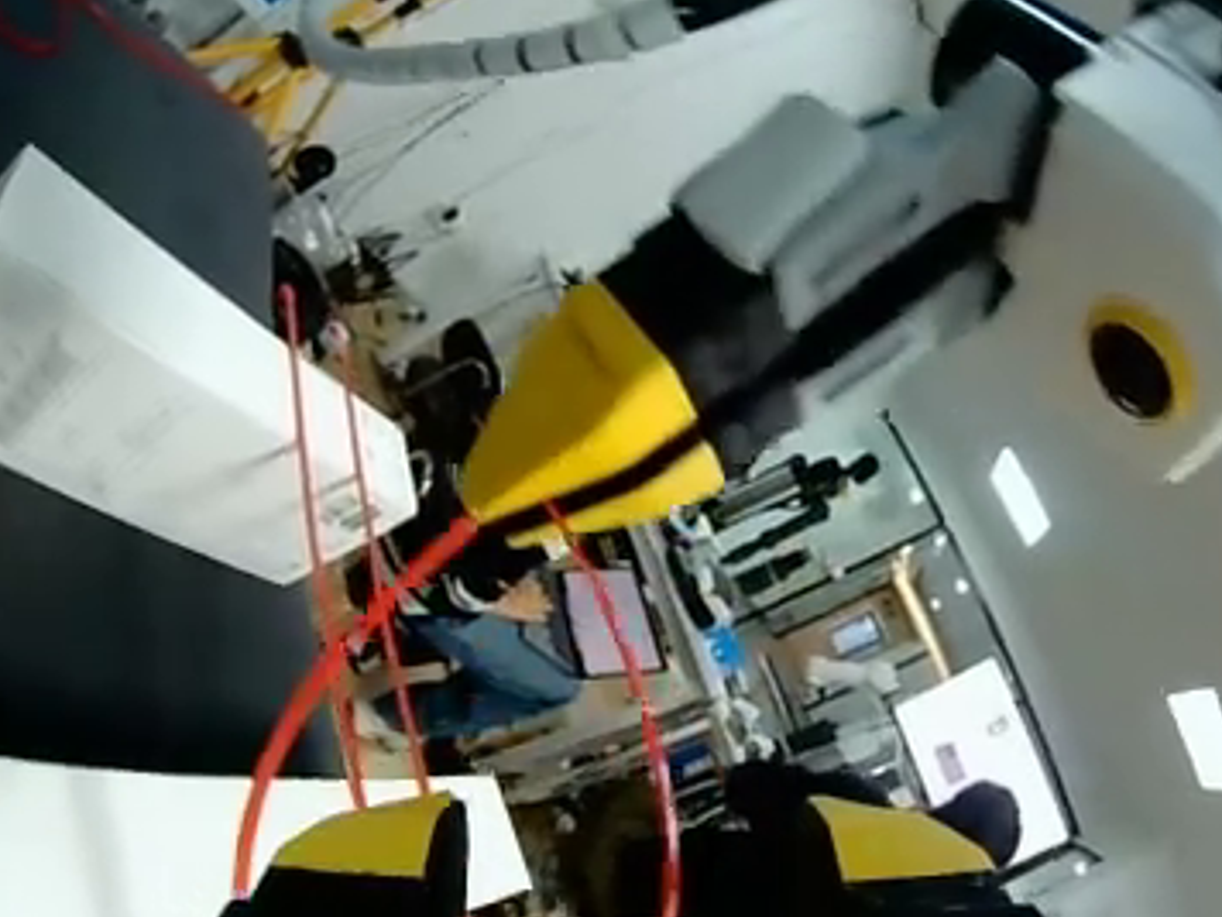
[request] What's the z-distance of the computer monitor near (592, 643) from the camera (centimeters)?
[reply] 154.7
